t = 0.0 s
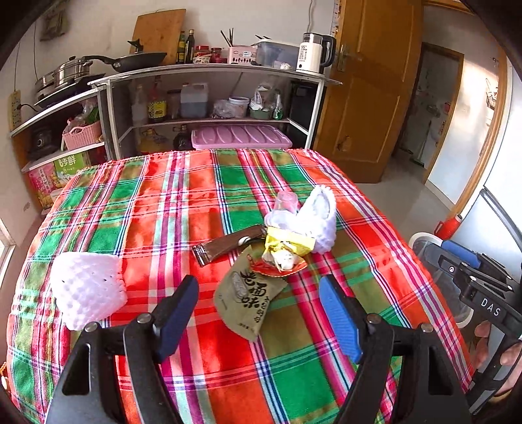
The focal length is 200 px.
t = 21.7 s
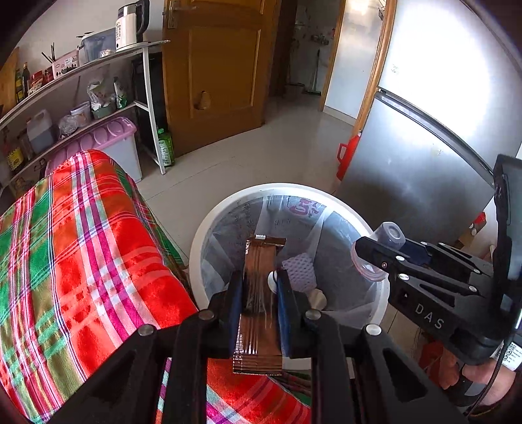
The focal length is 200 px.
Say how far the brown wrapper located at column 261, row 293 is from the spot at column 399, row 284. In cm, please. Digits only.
7.9
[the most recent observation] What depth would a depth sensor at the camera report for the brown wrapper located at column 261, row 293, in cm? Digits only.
10.7
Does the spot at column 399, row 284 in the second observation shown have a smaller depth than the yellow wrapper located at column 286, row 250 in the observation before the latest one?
Yes
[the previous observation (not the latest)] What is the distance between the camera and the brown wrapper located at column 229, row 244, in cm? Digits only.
21.0
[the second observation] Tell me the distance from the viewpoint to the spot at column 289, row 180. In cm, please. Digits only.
108.7
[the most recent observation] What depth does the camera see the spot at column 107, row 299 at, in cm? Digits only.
11.9
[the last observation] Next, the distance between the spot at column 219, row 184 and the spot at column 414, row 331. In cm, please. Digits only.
116.0
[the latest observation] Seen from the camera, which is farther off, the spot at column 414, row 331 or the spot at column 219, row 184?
spot at column 219, row 184
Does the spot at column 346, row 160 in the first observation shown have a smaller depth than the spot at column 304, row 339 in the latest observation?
No
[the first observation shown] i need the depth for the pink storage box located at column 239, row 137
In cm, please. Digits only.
100.1
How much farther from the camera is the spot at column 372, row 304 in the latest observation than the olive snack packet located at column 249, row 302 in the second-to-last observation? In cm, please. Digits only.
3.5
